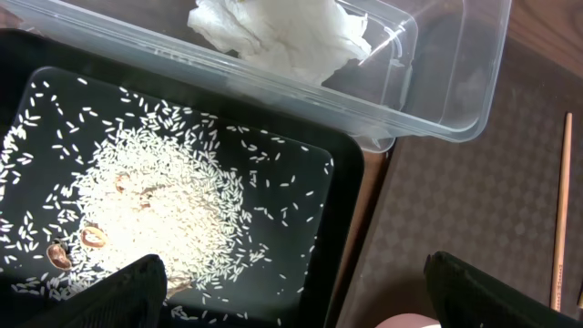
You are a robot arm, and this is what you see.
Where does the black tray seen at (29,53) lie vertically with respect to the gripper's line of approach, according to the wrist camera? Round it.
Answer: Looks like 0.05 meters up.
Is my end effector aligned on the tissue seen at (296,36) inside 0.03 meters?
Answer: No.
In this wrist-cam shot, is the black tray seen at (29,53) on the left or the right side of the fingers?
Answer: I'm going with left.
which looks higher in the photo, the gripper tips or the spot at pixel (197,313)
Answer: The gripper tips are higher in the photo.
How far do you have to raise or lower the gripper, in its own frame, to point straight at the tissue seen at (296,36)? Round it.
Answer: It's 0.06 meters up in the gripper's frame.
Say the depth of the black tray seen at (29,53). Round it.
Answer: Its depth is about 0.20 meters.
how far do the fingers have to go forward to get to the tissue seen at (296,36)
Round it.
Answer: It's 0.18 meters.
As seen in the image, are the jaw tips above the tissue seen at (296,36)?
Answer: No.
